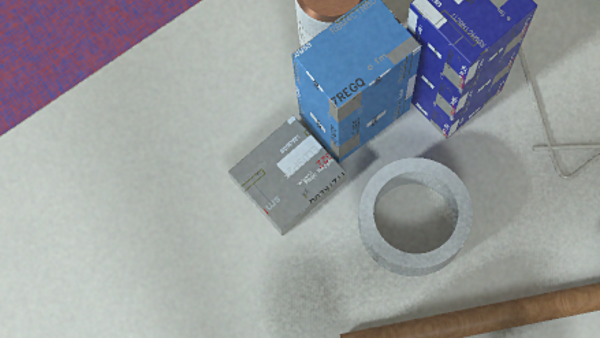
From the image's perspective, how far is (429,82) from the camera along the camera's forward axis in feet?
3.216

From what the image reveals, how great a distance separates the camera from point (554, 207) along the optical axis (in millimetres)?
1042

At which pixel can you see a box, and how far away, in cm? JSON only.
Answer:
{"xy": [466, 40], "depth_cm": 86.6}

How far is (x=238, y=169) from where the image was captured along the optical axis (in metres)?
1.034

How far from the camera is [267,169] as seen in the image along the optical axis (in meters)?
1.033

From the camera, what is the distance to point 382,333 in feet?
3.261

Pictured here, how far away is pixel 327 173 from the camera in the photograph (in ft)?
3.377

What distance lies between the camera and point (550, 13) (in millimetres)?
1091

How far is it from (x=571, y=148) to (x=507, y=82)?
0.289 ft

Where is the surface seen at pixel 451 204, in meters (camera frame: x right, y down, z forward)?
(0.141, 0.033, 1.029)

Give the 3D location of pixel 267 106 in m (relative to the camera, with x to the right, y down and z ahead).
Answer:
(-0.032, -0.061, 1.079)

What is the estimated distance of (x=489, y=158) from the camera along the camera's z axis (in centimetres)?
105.6
